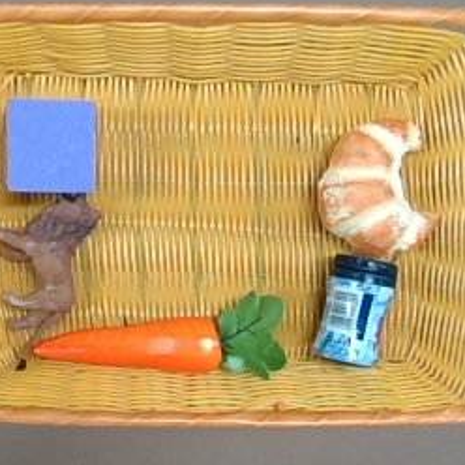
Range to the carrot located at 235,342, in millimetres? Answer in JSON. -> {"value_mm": 542}
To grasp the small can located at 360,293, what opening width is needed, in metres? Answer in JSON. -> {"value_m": 0.041}
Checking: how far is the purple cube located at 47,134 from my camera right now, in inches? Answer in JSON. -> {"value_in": 19.1}
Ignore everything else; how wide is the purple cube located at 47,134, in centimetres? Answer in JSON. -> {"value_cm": 5.9}
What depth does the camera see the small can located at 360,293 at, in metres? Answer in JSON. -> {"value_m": 0.523}
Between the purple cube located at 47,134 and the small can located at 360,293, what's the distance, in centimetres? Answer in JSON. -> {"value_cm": 24.7}
